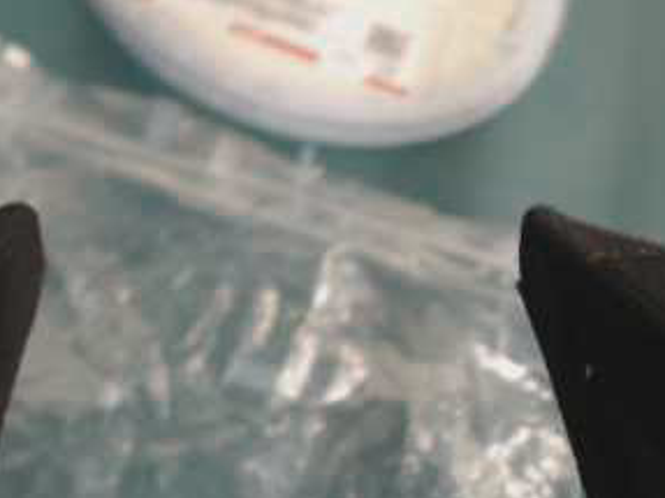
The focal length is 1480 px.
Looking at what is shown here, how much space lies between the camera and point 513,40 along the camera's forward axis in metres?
0.500

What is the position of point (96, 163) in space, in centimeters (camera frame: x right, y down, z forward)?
(-7.0, -2.5, 43.5)

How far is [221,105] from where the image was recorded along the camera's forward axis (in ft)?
1.505

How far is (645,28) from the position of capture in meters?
0.525

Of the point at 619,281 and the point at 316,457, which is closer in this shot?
the point at 619,281

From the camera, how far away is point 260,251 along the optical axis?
1.414 feet

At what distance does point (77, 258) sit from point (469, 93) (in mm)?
145

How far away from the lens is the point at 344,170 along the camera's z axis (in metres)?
0.456

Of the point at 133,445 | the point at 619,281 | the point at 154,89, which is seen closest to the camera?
the point at 619,281

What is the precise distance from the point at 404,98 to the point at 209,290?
10.1 cm

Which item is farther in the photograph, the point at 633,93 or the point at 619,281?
the point at 633,93

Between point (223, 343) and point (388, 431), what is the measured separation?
5.1 cm

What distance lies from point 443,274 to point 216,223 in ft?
0.228

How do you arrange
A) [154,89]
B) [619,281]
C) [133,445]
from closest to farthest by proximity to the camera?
[619,281] → [133,445] → [154,89]

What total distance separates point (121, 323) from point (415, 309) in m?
0.086

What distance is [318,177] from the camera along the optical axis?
0.452 metres

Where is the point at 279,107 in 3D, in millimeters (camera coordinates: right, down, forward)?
(-17, -44, 461)

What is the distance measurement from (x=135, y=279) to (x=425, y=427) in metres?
0.091

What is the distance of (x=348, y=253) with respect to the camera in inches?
17.24

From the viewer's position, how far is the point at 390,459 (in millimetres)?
402

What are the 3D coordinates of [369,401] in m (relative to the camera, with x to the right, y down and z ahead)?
(0.010, 0.042, 0.410)

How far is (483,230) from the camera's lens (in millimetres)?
455

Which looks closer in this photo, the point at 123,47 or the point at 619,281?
the point at 619,281
